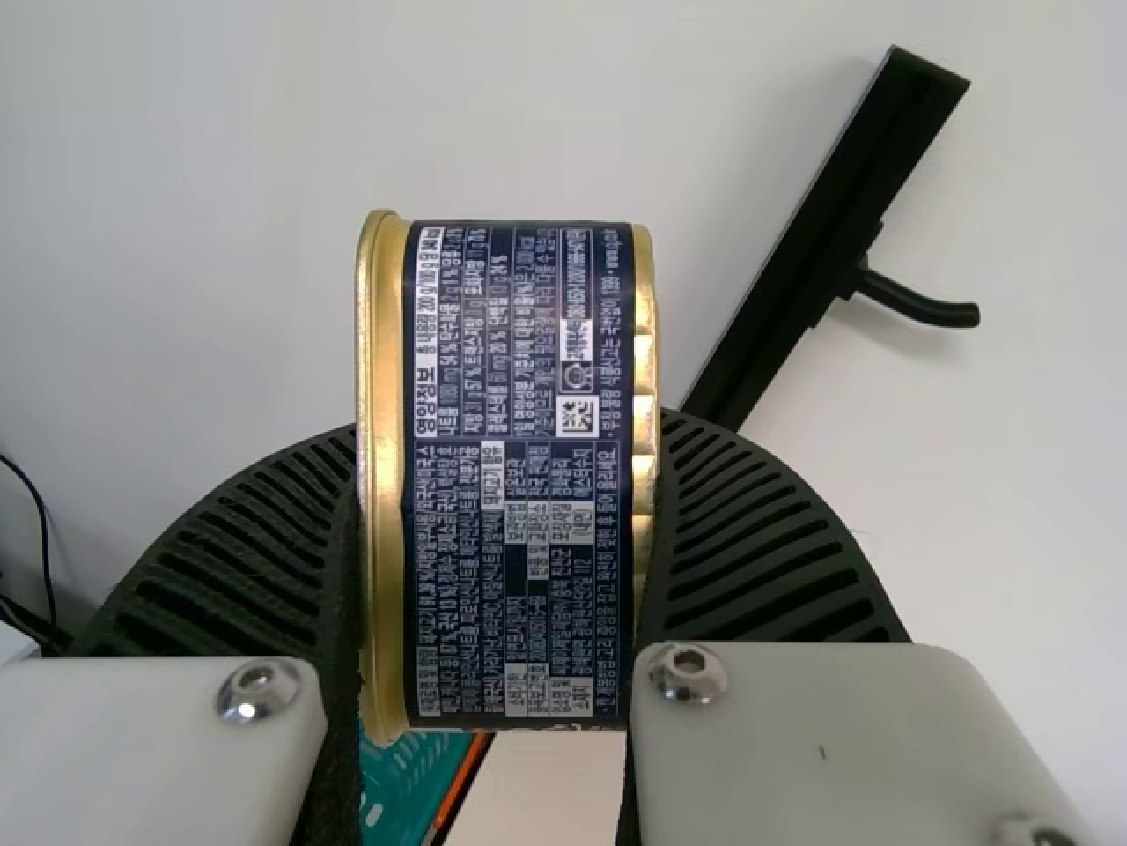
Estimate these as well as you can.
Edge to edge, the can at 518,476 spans 46 millimetres.
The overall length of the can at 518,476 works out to 80 millimetres.
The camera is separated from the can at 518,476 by 105 millimetres.
